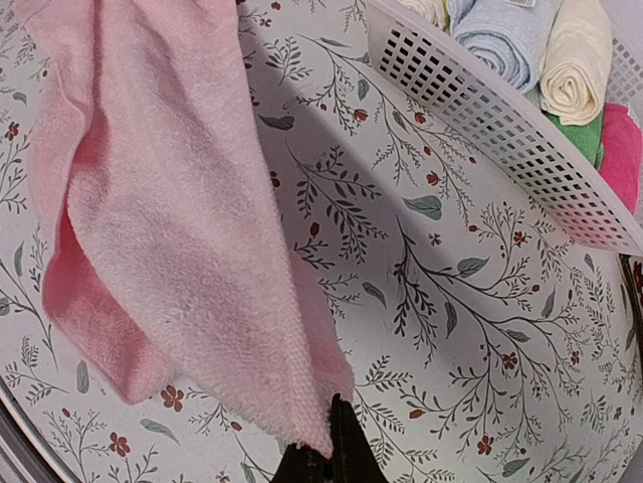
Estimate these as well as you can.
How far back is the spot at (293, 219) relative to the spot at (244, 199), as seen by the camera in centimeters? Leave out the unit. 10.4
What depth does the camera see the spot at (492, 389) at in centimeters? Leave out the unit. 24.0
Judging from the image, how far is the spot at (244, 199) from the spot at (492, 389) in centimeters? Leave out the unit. 24.4
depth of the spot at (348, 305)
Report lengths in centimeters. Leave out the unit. 23.5
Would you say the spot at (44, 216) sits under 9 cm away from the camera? No.
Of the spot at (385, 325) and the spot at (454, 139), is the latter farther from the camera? Yes.
